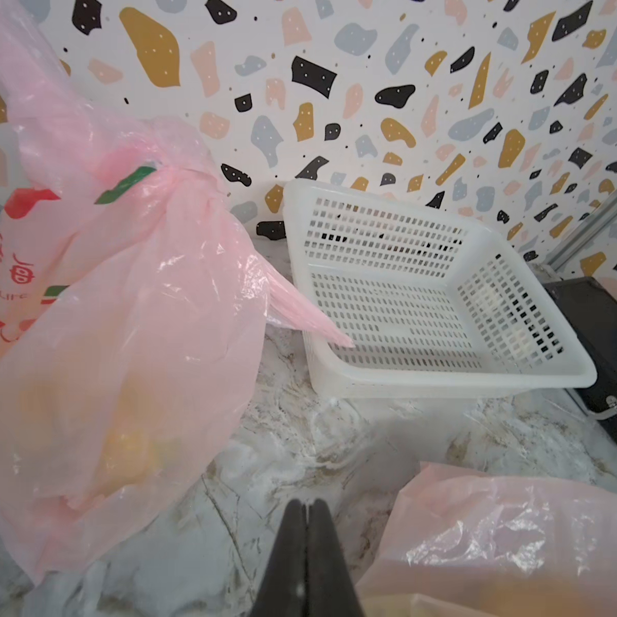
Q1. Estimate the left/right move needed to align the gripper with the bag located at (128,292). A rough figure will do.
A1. 3 in left

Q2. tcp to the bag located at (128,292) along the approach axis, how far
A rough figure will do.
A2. 4 in

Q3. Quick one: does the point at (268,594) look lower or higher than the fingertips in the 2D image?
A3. lower

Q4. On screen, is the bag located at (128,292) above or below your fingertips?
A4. above

